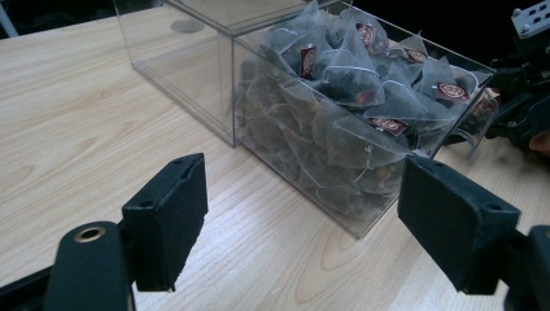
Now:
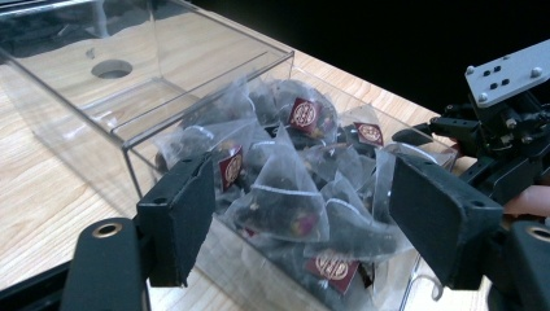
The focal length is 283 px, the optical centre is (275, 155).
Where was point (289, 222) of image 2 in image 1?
[354, 93]
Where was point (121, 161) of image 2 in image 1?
[226, 50]
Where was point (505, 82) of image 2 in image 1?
[547, 15]
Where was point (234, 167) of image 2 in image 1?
[309, 60]
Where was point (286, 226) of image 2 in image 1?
[351, 96]
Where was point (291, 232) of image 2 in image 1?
[354, 101]
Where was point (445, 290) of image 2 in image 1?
hidden
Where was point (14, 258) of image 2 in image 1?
[128, 142]
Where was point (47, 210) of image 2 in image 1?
[147, 116]
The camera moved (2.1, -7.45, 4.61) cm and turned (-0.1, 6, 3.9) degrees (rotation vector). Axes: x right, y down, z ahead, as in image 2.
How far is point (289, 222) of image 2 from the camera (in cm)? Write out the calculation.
Same point in image 1: (354, 93)
Lens distortion: small
With the camera's turn undone = (354, 93) rotated by (0.1, -6, -3.9) degrees = (319, 90)
Disparity in y = 90 - 222 = -132 px
Pixels from centre = 90 - 155 = -65 px
Depth = (focal length × move down - pixels from centre × move ahead) / disparity = (283 × (-7.45) - (-65) × 4.61) / (-132) = (-2108.35 - (-299.65)) / (-132) = -1808.7 / (-132) = 13.7 cm
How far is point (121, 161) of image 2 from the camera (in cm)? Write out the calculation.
Same point in image 1: (226, 50)
Lens distortion: small
With the camera's turn undone = (226, 50) rotated by (0.1, -6, -3.9) degrees = (187, 51)
Disparity in y = 51 - 161 = -110 px
Pixels from centre = 51 - 155 = -104 px
Depth = (focal length × move down - pixels from centre × move ahead) / disparity = (283 × (-7.45) - (-104) × 4.61) / (-110) = (-2108.35 - (-479.44)) / (-110) = -1628.91 / (-110) = 14.8 cm
